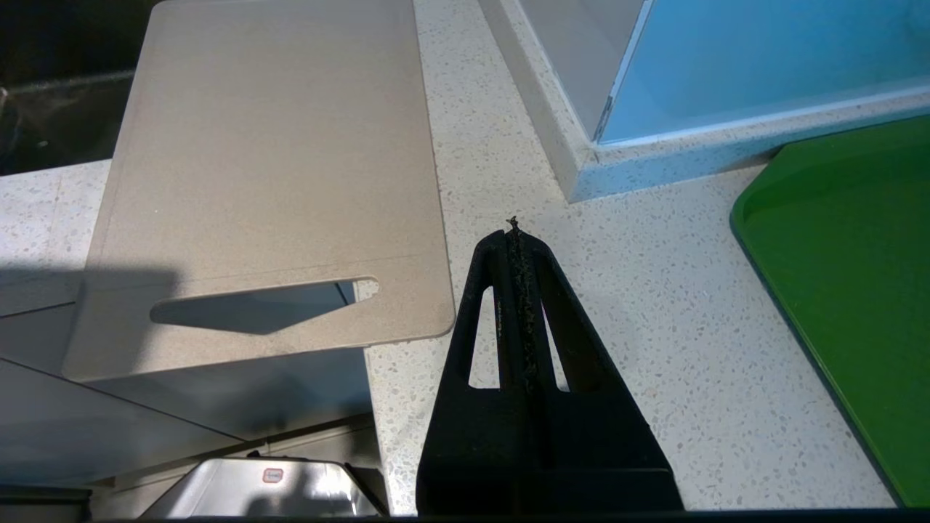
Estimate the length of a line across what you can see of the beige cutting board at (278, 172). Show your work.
Real size ≈ 26.0 cm
Endpoints: (104, 194), (432, 153)
Apparent size = √((432 - 104)² + (194 - 153)²) = 331 px
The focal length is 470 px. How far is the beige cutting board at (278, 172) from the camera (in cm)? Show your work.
Distance from the camera = focal length · real size / apparent size = 470 · 26.0 / 331 = 36.9 cm
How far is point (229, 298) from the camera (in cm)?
32.6
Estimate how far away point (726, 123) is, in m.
0.352
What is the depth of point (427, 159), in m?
0.383
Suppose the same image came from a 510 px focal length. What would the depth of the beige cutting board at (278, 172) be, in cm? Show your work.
Distance from the camera = focal length · real size / apparent size = 510 · 26.0 / 331 = 40.1 cm
